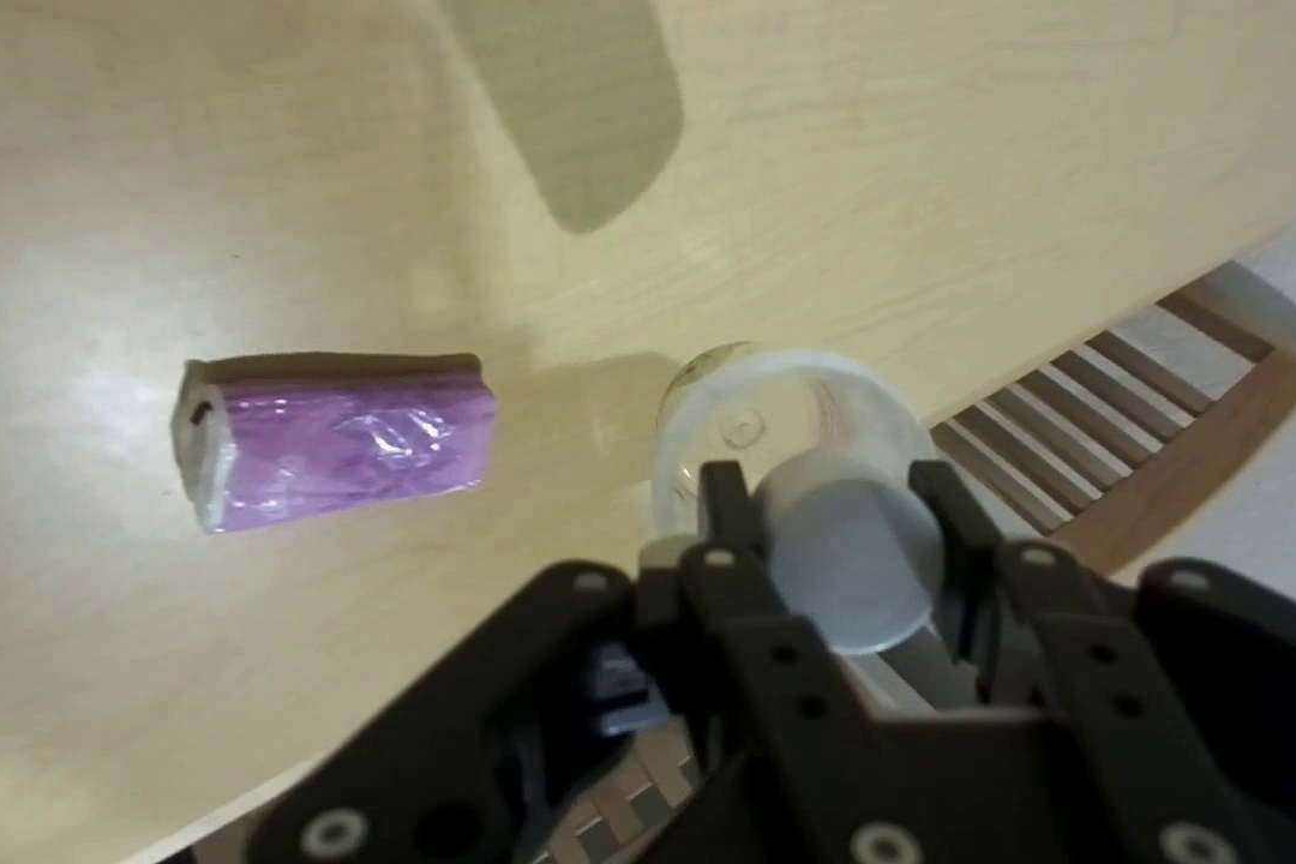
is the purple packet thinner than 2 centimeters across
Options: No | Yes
No
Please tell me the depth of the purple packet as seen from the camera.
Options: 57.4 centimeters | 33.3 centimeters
33.3 centimeters
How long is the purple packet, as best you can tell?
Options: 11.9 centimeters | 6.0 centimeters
11.9 centimeters
